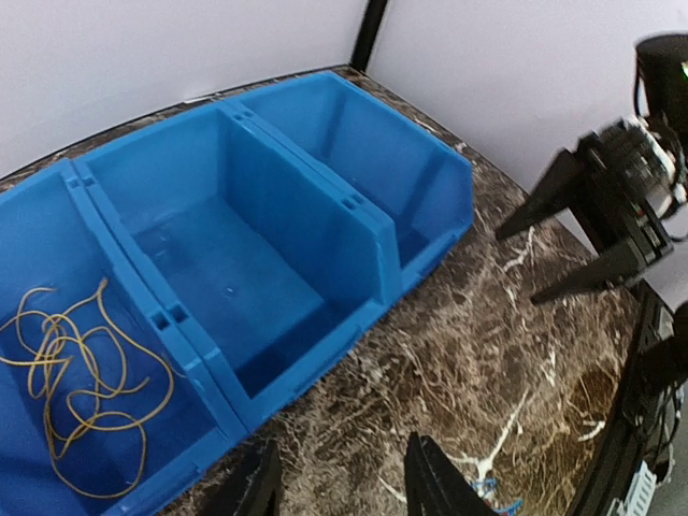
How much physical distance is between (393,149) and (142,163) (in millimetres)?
258

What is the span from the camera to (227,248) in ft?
1.151

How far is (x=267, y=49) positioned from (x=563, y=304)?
0.613 metres

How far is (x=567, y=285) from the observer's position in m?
0.203

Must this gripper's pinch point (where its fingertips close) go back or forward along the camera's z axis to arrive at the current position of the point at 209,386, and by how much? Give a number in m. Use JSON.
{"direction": "forward", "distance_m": 0.085}

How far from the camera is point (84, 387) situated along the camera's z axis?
0.769ft

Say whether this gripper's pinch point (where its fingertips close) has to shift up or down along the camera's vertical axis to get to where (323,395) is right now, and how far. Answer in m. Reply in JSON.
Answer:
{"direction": "down", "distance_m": 0.057}

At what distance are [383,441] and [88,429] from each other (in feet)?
0.771

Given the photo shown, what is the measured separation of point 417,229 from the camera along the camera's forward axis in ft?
1.386

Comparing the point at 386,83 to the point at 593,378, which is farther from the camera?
the point at 386,83

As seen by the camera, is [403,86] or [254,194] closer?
[254,194]

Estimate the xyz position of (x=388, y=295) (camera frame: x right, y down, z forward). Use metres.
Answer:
(0.042, 0.028, 0.286)

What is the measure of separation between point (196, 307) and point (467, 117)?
596 mm

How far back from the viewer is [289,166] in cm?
28.2

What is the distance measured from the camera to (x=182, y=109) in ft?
1.595

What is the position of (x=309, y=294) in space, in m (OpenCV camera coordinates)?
(-0.024, 0.032, 0.342)

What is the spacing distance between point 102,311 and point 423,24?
0.707 meters

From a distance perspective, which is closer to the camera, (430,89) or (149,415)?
(149,415)

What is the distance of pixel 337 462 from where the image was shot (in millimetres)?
257

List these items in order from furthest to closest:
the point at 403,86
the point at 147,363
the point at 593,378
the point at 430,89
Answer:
the point at 403,86 → the point at 430,89 → the point at 593,378 → the point at 147,363

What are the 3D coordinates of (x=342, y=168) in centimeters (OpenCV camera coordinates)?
(0.9, -11.6, 45.8)

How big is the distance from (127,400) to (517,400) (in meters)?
0.354

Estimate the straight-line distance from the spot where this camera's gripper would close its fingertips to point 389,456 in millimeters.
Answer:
209

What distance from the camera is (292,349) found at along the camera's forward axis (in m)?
0.306

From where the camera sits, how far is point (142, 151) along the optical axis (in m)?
0.275

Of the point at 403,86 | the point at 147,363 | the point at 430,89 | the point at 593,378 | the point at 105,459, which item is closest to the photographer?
the point at 105,459

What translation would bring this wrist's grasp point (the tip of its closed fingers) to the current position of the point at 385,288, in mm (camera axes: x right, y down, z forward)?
(36, -32, 188)
